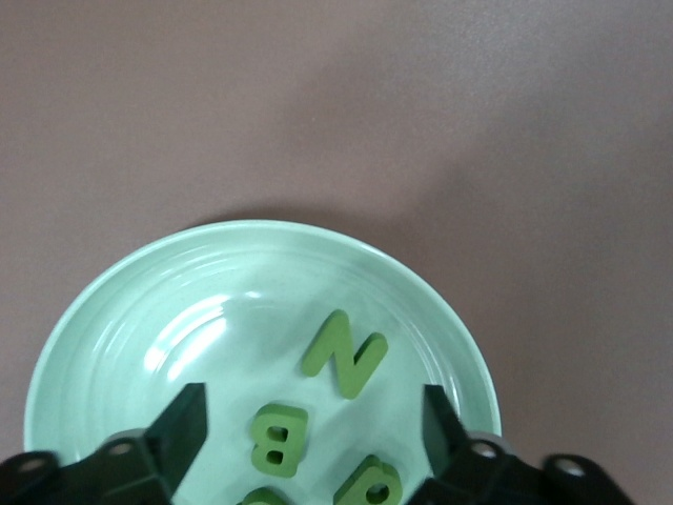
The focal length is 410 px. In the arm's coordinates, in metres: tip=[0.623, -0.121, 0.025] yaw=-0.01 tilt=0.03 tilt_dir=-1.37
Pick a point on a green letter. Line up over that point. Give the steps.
Green letter: at (332, 339)
Spot straight below the gripper: (317, 383)
Offset right in the image ~ 0.008 m
Offset up in the image ~ 0.023 m
Image right, in the arm's axes = (cos(yaw), sin(yaw)) = (cos(-0.01), sin(-0.01)) = (1.000, -0.010)
Image up, in the arm's axes = (-sin(yaw), cos(yaw)) = (0.010, 1.000)
Move = offset right * image right + offset up * image up = 0.008 * (1.000, -0.010) + 0.023 * (0.010, 1.000) = (0.008, 0.023) m
Target = tip + move = (0.623, -0.121) + (0.008, 0.023) = (0.631, -0.098) m
Distance to move = sqrt(0.008**2 + 0.023**2) = 0.024 m
Lined up already (within 0.02 m)? 0.024 >= 0.02, so no
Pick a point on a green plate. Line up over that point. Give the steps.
Green plate: at (221, 305)
Spot straight below the gripper: (317, 383)
Offset right in the image ~ -0.041 m
Offset up in the image ~ 0.039 m
Image right, in the arm's axes = (cos(yaw), sin(yaw)) = (cos(-0.01), sin(-0.01)) = (1.000, -0.010)
Image up, in the arm's axes = (-sin(yaw), cos(yaw)) = (0.010, 1.000)
Move = offset right * image right + offset up * image up = -0.041 * (1.000, -0.010) + 0.039 * (0.010, 1.000) = (-0.041, 0.039) m
Target = tip + move = (0.623, -0.121) + (-0.041, 0.039) = (0.582, -0.082) m
Distance to move = sqrt((-0.041)**2 + 0.039**2) = 0.057 m
Lined up already (within 0.02 m)? 0.057 >= 0.02, so no
